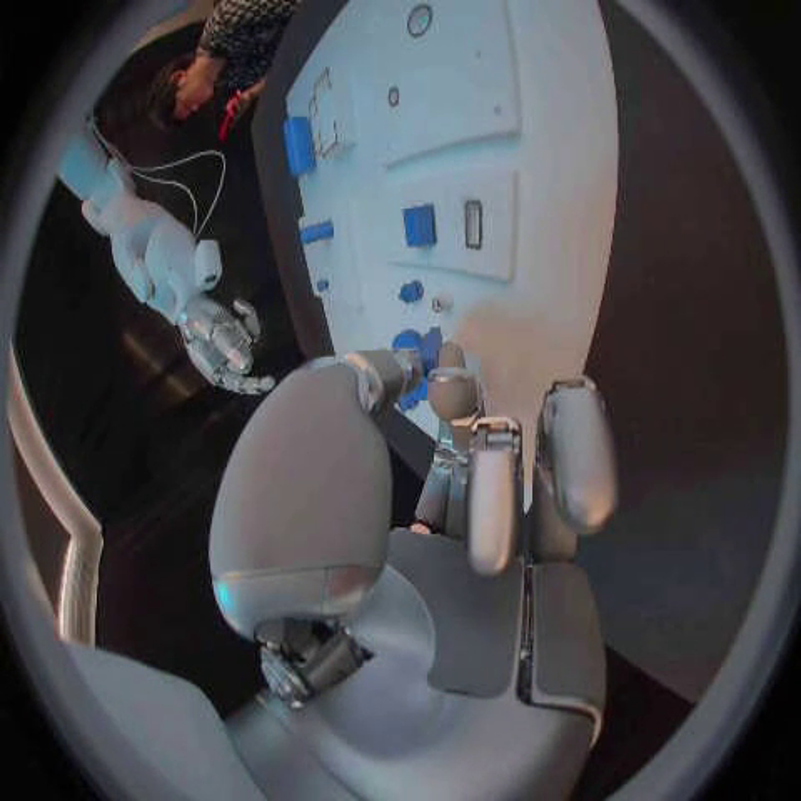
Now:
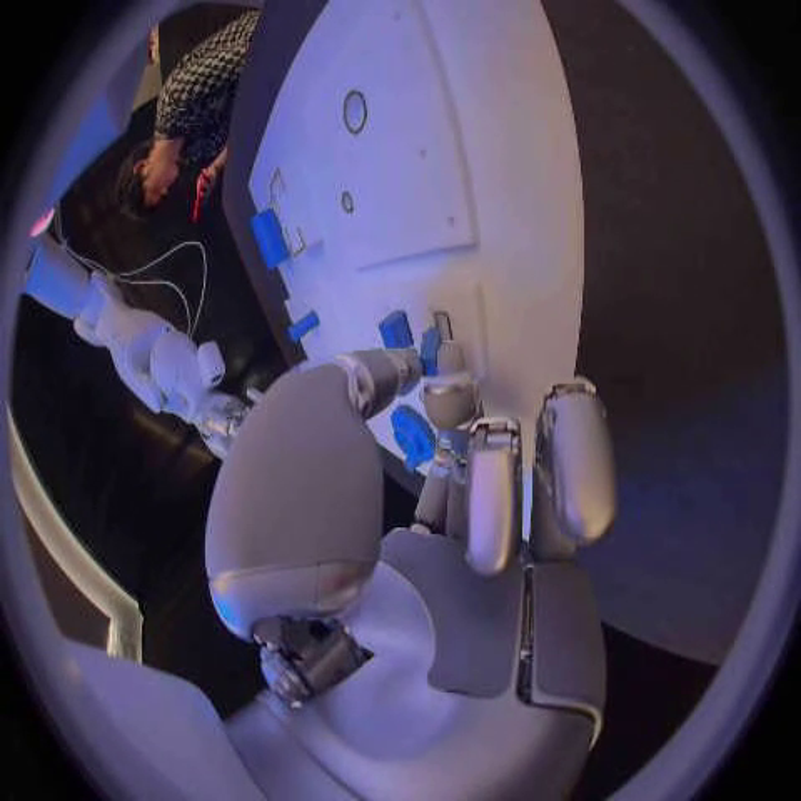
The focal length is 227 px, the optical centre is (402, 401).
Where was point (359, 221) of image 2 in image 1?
[402, 114]
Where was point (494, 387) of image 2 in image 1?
[517, 296]
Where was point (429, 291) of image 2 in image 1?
[462, 182]
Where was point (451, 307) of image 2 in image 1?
[484, 198]
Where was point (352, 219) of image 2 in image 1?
[395, 112]
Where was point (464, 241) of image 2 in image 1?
[508, 128]
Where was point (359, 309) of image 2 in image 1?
[380, 211]
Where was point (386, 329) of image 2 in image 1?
[410, 213]
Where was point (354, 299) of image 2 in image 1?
[377, 201]
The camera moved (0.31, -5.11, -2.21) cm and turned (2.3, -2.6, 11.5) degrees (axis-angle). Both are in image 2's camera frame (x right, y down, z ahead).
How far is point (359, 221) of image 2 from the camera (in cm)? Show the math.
Same point in image 1: (402, 114)
Lens distortion: too large to triangulate
Depth ≈ 13.7 cm
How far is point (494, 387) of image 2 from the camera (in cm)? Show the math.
Same point in image 1: (517, 296)
Lens distortion: too large to triangulate
Depth ≈ 14.0 cm
